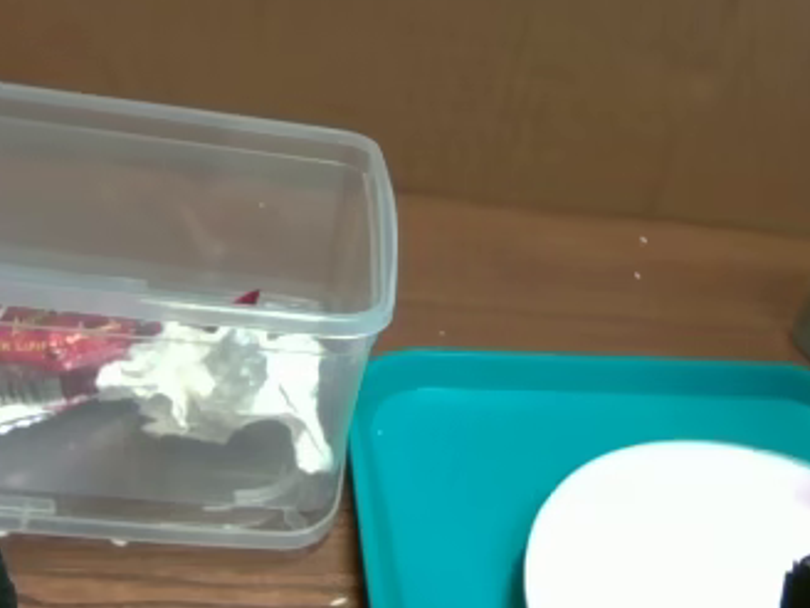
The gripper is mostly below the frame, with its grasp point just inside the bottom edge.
The gap from the gripper tips to the teal tray at pixel (477,423) is around 299 millimetres.
